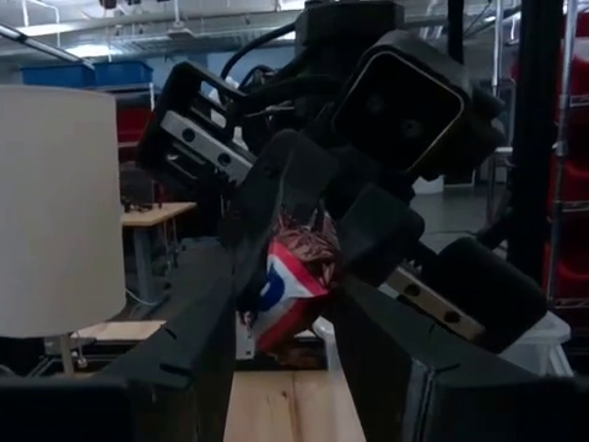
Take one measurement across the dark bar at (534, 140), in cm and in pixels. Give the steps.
Actual span ≈ 4.9 cm
Endpoints: (514, 139), (554, 142)
Apparent span = √((554 − 514)² + (142 − 139)²) = 40 px
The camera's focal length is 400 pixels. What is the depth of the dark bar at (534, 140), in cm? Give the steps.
Distance = focal length × actual span / apparent span = 400 × 4.9 / 40 = 49.0 cm
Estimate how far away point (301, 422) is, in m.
0.50
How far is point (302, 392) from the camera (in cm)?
56.5
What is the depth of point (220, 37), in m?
3.95
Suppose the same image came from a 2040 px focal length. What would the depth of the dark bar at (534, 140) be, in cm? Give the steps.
Distance = focal length × actual span / apparent span = 2040 × 4.9 / 40 = 249.9 cm
